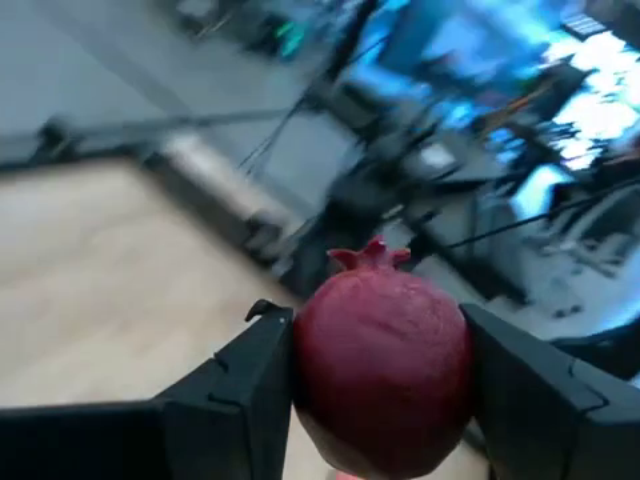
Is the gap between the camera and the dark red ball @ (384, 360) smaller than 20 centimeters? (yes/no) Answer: yes
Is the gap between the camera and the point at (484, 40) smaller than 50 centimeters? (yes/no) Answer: no
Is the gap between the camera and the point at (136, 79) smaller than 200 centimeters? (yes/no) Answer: no
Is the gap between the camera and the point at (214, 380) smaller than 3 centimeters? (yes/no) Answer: no
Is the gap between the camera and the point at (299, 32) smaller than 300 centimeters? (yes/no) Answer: no
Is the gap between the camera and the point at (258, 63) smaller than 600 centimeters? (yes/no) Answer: yes
